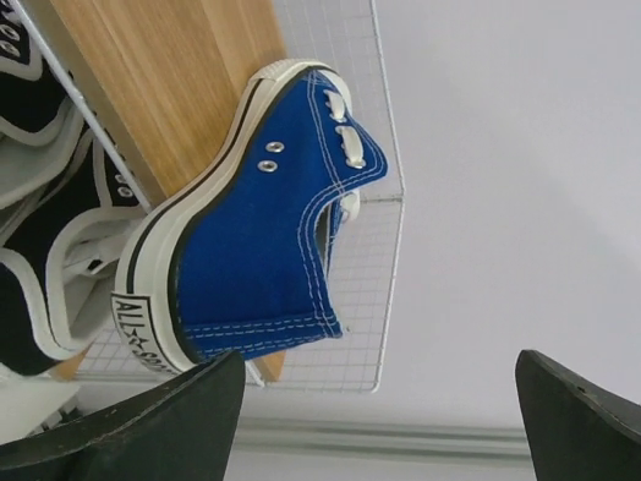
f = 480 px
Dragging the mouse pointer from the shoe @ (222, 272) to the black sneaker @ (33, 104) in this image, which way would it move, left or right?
left
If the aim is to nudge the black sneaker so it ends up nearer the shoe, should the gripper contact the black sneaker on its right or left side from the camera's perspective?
left
